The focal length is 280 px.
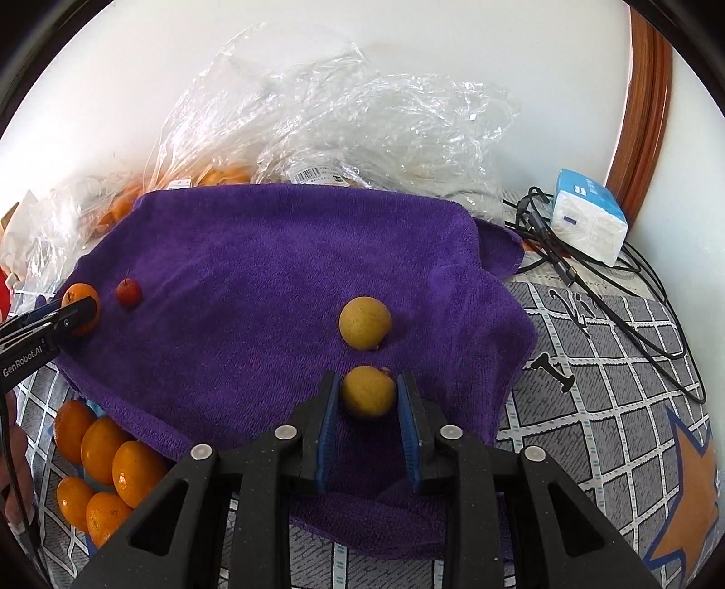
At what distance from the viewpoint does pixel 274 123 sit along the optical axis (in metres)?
0.261

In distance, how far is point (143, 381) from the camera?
125 millimetres

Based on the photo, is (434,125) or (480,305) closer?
(480,305)

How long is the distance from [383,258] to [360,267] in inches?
0.74

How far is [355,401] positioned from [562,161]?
440 mm

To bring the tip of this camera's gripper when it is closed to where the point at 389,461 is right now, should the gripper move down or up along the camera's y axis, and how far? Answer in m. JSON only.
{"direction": "down", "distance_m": 0.030}

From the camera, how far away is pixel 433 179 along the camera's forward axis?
269mm

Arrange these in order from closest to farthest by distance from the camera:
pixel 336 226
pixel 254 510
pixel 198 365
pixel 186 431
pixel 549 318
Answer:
pixel 254 510 → pixel 186 431 → pixel 198 365 → pixel 549 318 → pixel 336 226

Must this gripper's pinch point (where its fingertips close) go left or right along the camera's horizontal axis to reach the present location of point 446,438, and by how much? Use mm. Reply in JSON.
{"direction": "right", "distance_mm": 21}

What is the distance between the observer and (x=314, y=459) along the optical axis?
0.066 metres

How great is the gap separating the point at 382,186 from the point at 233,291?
14.7 centimetres

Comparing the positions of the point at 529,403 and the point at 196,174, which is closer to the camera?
the point at 529,403

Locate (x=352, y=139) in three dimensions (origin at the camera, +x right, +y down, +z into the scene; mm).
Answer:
(-16, -176, 252)

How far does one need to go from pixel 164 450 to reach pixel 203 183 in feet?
0.884

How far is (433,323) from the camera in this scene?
15.9 centimetres

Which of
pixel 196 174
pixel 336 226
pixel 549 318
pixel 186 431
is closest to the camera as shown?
pixel 186 431

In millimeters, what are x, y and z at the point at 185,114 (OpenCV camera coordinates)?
(-230, -245, 231)

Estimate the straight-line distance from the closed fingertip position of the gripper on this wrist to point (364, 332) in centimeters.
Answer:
2.6

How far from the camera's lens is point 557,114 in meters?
0.251

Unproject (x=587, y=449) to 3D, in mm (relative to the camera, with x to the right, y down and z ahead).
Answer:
(114, 73, 98)

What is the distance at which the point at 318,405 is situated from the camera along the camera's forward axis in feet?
0.292

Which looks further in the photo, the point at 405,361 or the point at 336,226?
the point at 336,226

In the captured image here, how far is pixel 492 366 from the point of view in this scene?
106mm

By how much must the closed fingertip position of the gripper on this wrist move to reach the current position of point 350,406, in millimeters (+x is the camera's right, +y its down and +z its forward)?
(-8, 4, -19)

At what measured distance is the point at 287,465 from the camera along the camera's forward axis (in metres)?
0.064

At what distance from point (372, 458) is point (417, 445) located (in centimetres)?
4.9

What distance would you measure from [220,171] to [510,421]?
0.349 meters
